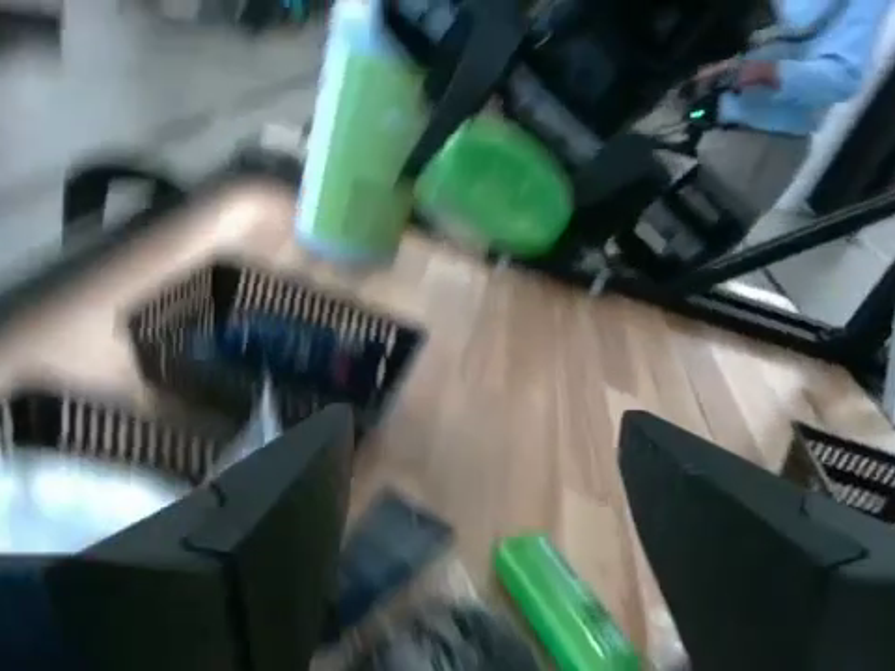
Suppose the tall pale-green cylinder at x=368, y=118 was the goal and the gripper had been traveling to the left as the camera sees it. Has it overshot or stopped short?
stopped short
To avoid crossing, the arm entering from the image's right edge should take which object, the green bottle at x=547, y=608 or the tall pale-green cylinder at x=368, y=118?
the green bottle
A scan reads the image's pixels row by row starting from the top. Which does it reach first, the green bottle at x=547, y=608 or the tall pale-green cylinder at x=368, y=118?
the tall pale-green cylinder
If someone wrongly assumed the green bottle at x=547, y=608 and the tall pale-green cylinder at x=368, y=118 were equally far from the camera, would they overestimate or underestimate how big the green bottle at x=547, y=608 is compared with the tall pale-green cylinder at x=368, y=118?
overestimate
